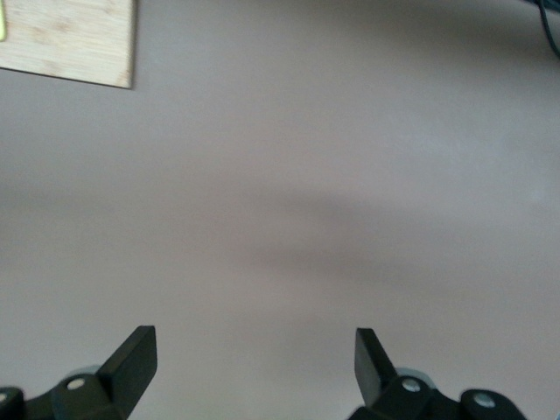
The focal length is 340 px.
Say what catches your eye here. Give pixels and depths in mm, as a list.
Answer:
- cutting board [71,39]: 452 mm

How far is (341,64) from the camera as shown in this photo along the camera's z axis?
503 millimetres

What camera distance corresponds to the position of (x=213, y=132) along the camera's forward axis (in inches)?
20.12

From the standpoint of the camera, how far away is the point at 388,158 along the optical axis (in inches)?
21.74

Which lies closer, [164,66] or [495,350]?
[164,66]

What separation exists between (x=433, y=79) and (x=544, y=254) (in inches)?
15.94

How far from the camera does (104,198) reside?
0.520 m

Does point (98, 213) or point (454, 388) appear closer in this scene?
point (98, 213)

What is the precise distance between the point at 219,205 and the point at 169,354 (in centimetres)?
29.5

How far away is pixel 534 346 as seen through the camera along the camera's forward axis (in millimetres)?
695

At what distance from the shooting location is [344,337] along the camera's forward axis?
2.091 feet

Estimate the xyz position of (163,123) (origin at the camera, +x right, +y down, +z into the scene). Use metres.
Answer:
(-0.176, -0.130, 0.500)

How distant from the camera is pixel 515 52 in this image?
1.725ft

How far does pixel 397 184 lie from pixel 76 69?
50.9 cm

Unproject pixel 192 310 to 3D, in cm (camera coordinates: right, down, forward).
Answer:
(-15.5, 17.2, 58.7)

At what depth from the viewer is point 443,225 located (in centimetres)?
59.6

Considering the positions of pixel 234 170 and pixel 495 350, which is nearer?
pixel 234 170

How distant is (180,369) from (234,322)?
138mm
